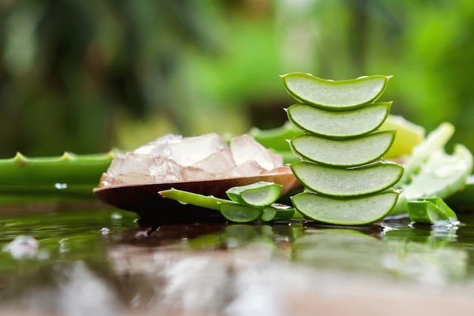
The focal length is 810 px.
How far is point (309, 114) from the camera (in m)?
0.40
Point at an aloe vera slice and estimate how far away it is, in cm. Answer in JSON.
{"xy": [347, 178], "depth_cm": 40.6}
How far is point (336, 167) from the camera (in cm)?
40.5
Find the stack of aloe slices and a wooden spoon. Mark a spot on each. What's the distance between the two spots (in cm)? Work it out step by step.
Stack of aloe slices: at (342, 148), depth ~ 40.3 cm
Wooden spoon: at (177, 210), depth ~ 43.3 cm
Gap across the image ~ 9.0 cm
Depth gap = 43.3 - 40.3 = 3.0 cm
Total distance = sqrt(gap across the image**2 + depth gap**2) = sqrt(9.0**2 + 3.0**2) = 9.5 cm
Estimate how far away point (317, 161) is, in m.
0.40
